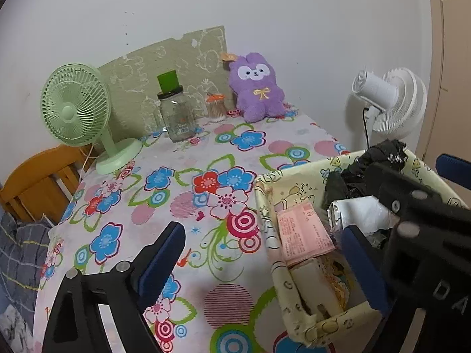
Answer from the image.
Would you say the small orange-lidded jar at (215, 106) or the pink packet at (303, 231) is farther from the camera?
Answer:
the small orange-lidded jar
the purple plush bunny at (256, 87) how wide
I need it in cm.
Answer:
approximately 12.4cm
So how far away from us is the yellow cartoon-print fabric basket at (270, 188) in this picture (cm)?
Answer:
approximately 20.5cm
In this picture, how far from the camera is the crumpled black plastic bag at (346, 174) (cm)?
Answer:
approximately 19.6cm
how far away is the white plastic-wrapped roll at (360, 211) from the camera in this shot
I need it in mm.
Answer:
approximately 154mm
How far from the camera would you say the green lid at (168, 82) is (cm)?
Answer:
approximately 45.0cm
